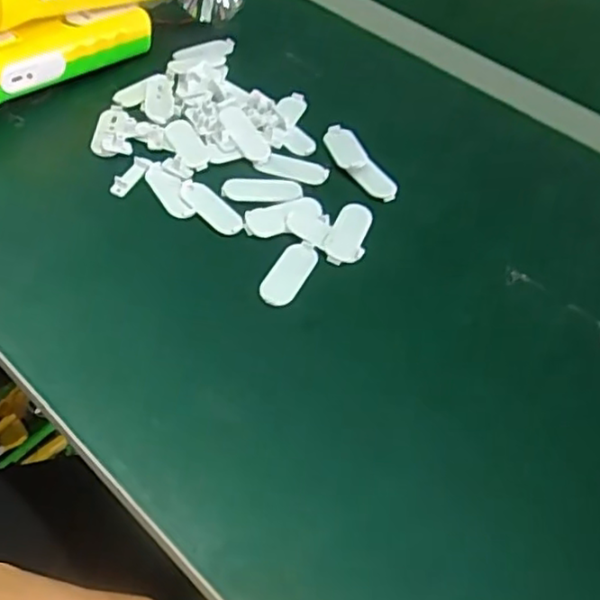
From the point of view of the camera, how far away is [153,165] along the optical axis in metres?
0.410

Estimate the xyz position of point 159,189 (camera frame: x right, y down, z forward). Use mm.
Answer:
(-89, -69, 399)

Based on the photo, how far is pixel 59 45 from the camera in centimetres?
43.1

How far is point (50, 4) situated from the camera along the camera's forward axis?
1.370 feet

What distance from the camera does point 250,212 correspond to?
0.390 m

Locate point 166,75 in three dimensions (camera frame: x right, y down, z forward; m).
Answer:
(-0.100, -0.166, 0.472)

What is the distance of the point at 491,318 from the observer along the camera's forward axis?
1.219 feet

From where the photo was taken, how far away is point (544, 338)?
366 mm

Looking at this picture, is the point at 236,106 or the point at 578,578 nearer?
the point at 578,578

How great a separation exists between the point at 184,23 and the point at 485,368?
37.2cm

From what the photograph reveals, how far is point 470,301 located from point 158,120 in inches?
9.35

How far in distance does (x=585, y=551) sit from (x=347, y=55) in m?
0.395

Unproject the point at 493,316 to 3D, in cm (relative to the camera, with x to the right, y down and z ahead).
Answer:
(10.9, 1.0, 37.2)

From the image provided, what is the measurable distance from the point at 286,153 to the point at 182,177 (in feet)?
0.246

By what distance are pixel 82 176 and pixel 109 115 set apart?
0.059 m

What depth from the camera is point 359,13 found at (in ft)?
1.931

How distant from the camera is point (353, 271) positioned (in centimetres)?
37.9

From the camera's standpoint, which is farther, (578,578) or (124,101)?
(124,101)

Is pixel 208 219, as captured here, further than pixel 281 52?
No

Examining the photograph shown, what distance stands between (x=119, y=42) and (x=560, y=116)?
13.62 inches

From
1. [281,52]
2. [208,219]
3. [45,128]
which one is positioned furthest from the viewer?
[281,52]

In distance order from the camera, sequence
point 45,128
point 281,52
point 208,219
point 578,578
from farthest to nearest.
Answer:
point 281,52
point 45,128
point 208,219
point 578,578

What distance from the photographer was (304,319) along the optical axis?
354 millimetres
